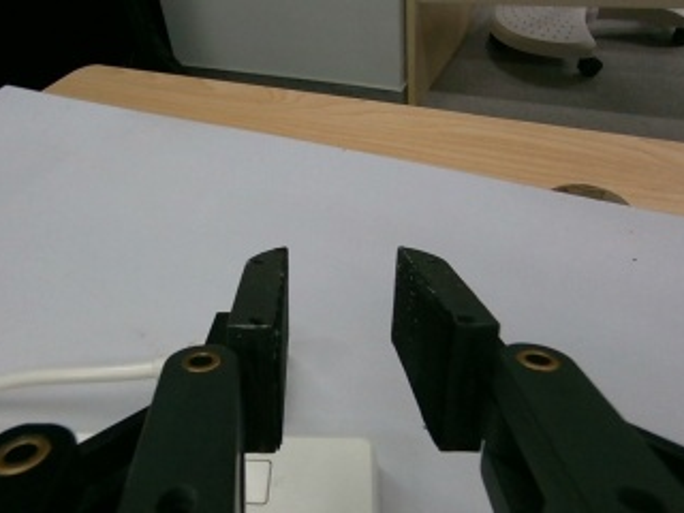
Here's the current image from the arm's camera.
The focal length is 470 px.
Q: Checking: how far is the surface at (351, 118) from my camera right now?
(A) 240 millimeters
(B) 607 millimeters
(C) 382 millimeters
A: (C)
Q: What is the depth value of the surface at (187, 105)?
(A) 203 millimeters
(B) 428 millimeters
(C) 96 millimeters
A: (B)
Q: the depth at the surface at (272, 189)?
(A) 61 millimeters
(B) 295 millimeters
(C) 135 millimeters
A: (B)
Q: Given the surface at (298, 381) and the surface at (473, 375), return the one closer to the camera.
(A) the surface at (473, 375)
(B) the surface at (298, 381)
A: (A)
